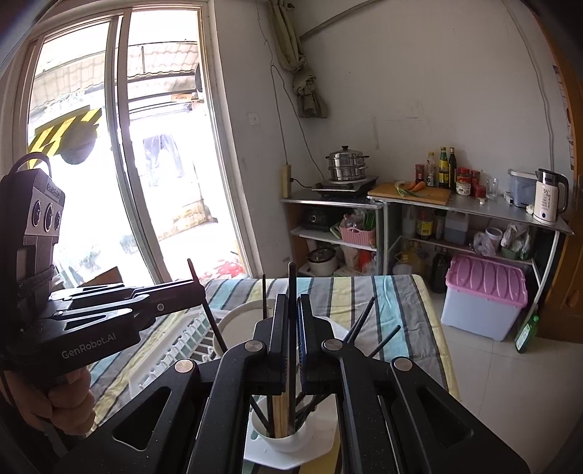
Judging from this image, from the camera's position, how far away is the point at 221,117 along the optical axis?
122.3cm

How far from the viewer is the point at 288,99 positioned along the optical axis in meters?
1.42

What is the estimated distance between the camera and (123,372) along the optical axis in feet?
1.09

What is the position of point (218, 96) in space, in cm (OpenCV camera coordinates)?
(-45.5, -95.3, 115.8)

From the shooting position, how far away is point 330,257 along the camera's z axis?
5.460 feet

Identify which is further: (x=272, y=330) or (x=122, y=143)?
(x=122, y=143)

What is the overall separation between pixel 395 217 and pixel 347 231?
313 mm

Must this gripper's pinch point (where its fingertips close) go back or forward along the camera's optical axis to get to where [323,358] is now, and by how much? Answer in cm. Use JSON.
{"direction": "back", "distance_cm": 5.2}

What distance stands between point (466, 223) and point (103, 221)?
2.09 m

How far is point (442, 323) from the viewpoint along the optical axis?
1067 mm

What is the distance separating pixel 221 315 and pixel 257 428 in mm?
329

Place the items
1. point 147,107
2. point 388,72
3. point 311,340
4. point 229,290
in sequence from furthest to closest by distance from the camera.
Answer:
1. point 147,107
2. point 388,72
3. point 229,290
4. point 311,340

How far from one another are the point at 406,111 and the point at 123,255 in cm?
197.6

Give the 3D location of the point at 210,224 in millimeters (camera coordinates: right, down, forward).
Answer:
(-1239, -315, 3372)

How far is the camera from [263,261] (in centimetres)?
161.3

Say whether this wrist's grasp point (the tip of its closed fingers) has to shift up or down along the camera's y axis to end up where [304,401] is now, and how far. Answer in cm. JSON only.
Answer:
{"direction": "down", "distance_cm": 15.9}

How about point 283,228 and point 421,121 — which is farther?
point 283,228

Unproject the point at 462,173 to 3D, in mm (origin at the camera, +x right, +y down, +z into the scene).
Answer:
(1046, -435, 1009)

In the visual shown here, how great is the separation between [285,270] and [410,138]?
1.37 m

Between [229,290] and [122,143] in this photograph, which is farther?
[122,143]

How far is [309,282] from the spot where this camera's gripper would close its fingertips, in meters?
0.44

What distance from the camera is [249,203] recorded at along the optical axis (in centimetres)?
142.6

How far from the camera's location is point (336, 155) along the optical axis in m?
1.33

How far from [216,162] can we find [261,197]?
0.39 metres

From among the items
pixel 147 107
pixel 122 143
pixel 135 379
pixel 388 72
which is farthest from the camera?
pixel 147 107

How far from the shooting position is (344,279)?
55.2cm

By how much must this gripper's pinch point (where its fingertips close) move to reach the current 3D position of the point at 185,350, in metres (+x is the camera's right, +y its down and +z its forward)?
(-0.214, 0.179, 0.257)
